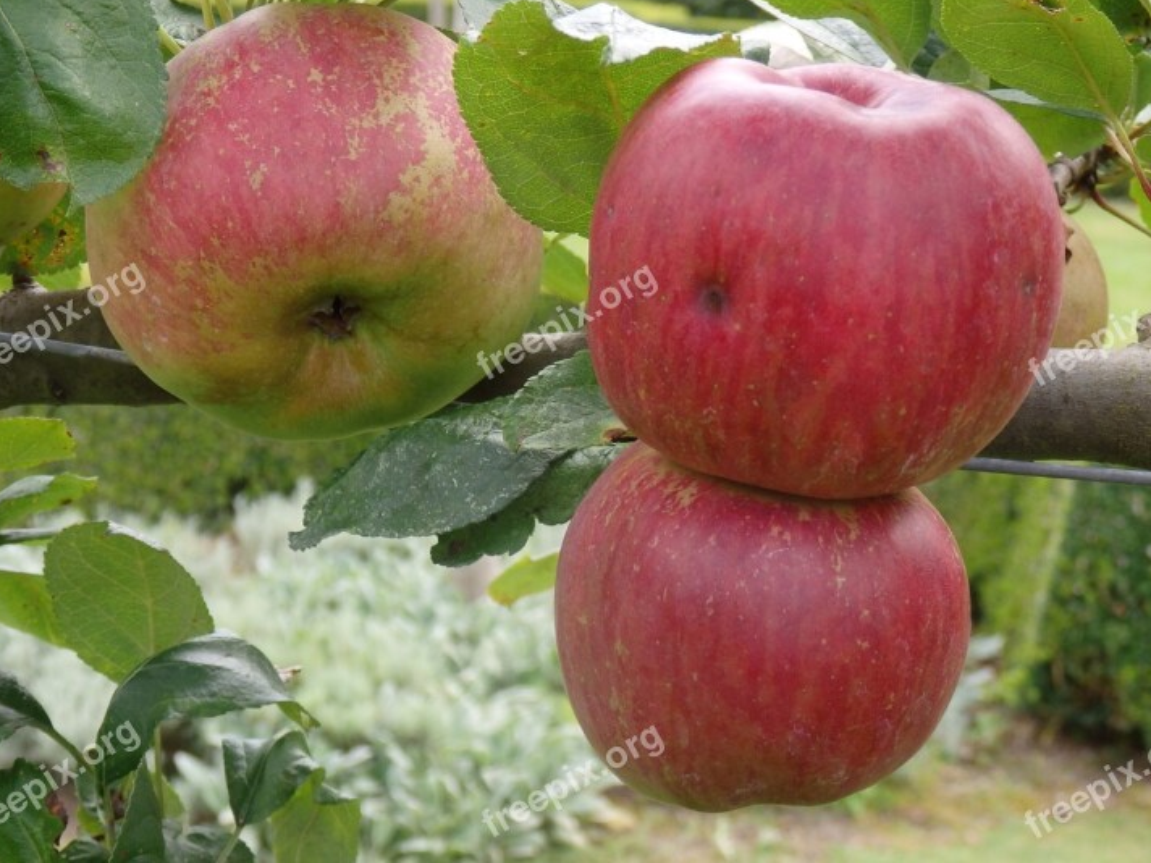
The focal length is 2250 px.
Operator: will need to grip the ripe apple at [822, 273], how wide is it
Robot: roughly 82 mm
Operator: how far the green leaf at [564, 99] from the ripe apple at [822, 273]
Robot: roughly 72 mm
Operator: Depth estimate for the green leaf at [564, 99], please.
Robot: roughly 429 mm
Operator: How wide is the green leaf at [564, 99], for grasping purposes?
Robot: roughly 40 mm
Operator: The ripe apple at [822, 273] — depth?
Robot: roughly 385 mm
